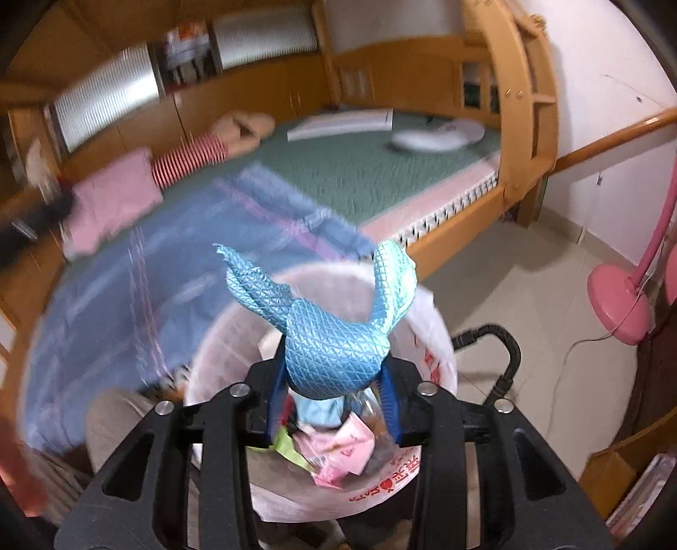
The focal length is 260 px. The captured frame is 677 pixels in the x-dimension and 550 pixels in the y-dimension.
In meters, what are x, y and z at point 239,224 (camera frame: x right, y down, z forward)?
(-0.216, -0.112, 0.552)

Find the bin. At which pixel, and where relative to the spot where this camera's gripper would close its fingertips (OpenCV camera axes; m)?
[428,351], offset (0.086, 0.037, 0.099)

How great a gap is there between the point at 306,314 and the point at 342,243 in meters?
0.33

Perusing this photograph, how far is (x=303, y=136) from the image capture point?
107.4 cm

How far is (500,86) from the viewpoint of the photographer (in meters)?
0.40

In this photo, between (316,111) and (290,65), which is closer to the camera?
(290,65)

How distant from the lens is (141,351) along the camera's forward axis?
1.074 ft

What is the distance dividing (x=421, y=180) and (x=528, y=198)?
0.69 meters

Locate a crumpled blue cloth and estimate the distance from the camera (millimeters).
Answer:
(334, 342), 102 millimeters

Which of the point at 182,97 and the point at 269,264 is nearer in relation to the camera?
the point at 269,264

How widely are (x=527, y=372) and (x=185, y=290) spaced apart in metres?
0.81

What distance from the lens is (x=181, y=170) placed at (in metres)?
1.03

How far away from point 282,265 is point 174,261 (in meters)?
0.28

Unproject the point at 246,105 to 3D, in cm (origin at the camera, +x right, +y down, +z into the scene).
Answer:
(-56.6, -106.8, 133.6)

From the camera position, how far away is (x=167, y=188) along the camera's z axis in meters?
1.01

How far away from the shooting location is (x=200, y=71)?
1132mm

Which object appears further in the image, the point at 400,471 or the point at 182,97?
the point at 182,97

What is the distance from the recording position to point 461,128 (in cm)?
71.0

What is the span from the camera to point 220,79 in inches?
44.99
